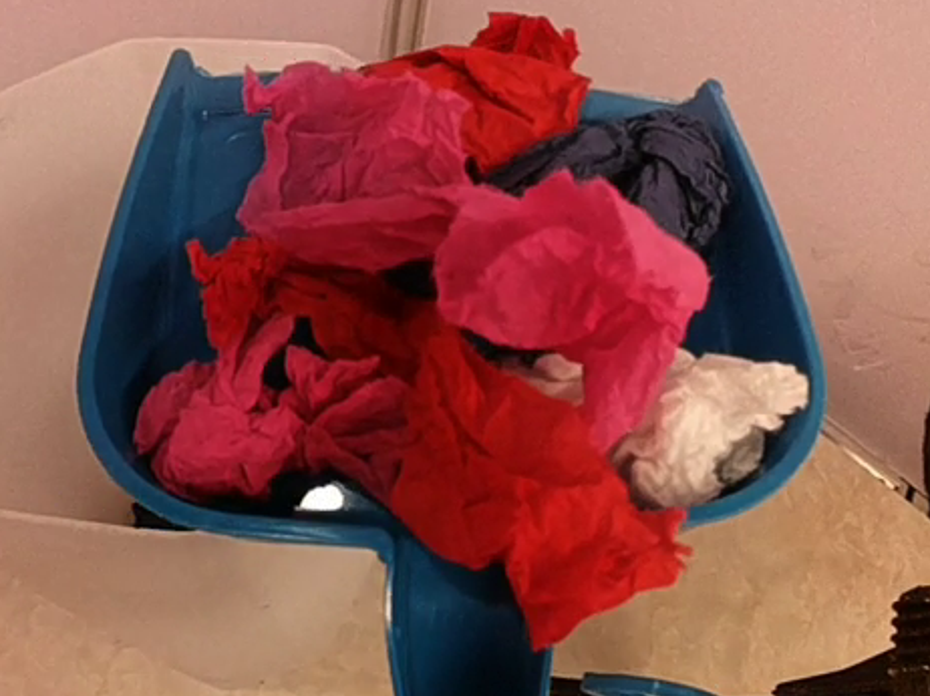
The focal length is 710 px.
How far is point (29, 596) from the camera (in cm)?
39.1
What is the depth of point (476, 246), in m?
0.077
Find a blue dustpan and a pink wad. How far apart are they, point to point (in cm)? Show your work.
Blue dustpan: pixel (468, 670), depth ≈ 8.1 cm
Pink wad: pixel (566, 270), depth ≈ 7.5 cm
Offset in the image plane ≈ 4.7 cm
Depth offset = 8.1 - 7.5 = 0.6 cm
Distance = √(offset in the image plane² + depth offset²) = √(4.7² + 0.6²) = 4.7 cm
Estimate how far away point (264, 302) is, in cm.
9.4
